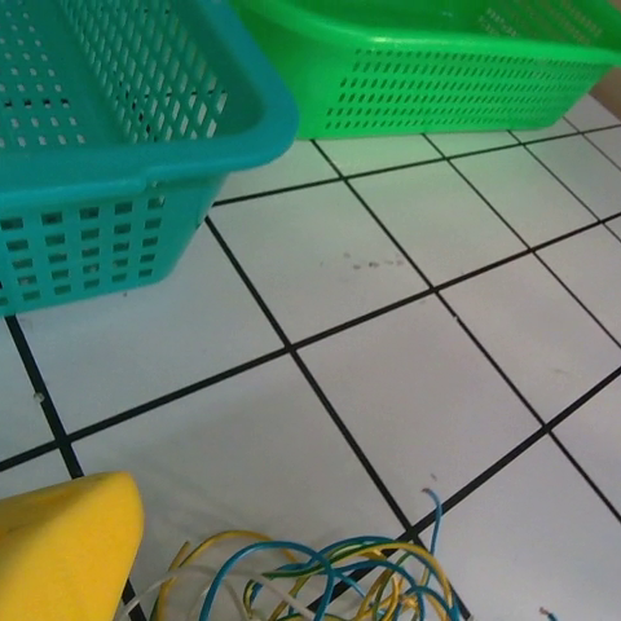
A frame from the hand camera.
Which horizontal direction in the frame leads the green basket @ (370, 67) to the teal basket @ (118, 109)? left
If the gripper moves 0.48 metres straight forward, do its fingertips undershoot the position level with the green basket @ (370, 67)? no
